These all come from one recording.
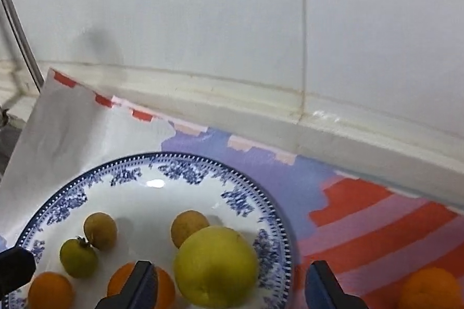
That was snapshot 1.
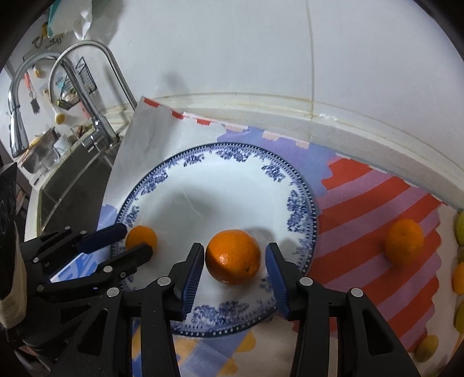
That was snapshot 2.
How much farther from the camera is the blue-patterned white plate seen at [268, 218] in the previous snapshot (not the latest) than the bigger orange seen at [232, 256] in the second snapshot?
11.7 cm
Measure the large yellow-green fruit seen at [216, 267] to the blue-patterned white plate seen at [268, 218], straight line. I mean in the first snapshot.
6.9 cm
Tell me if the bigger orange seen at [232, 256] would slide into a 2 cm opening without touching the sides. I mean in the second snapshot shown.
no
